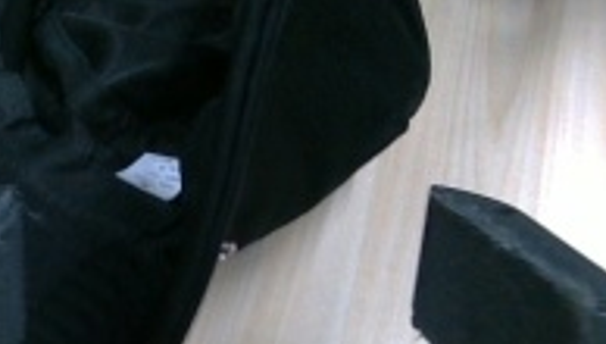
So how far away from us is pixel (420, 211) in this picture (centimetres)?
Approx. 24.7 cm.

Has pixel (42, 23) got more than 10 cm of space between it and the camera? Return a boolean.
True

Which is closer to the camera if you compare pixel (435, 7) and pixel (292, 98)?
Pixel (292, 98).

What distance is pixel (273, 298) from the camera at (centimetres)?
Approx. 21.8 cm.

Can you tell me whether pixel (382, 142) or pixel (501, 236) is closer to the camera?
Pixel (501, 236).

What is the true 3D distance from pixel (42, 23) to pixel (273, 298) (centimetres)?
Approx. 13.9 cm.

